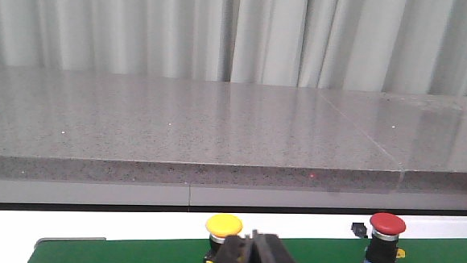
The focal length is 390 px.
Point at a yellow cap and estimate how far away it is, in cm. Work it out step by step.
Location: (222, 225)
Opposite edges: (206, 225), (241, 225)
Span in the image = 241 - 206 = 35 px
True span ≈ 3.9 cm
Depth = focal length * true span / span in the image = 390 * 3.9 / 35 = 43.5 cm
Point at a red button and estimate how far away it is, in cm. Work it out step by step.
Location: (387, 223)
Opposite edges: (372, 224), (405, 224)
Span in the image = 405 - 372 = 33 px
True span ≈ 3.6 cm
Depth = focal length * true span / span in the image = 390 * 3.6 / 33 = 42.5 cm
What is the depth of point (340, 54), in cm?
123.8
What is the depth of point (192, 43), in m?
1.19
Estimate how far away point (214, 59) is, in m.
1.18
